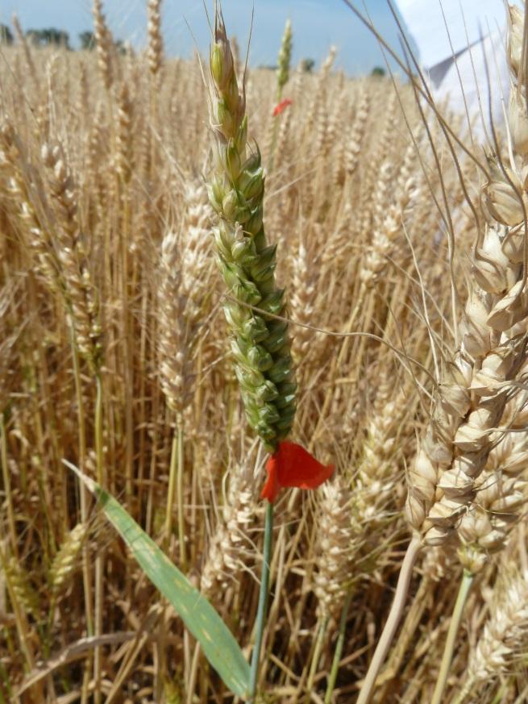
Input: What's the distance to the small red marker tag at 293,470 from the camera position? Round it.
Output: 19 centimetres
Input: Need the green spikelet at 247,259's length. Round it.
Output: 9 centimetres
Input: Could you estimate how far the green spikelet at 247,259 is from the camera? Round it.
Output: 16 centimetres
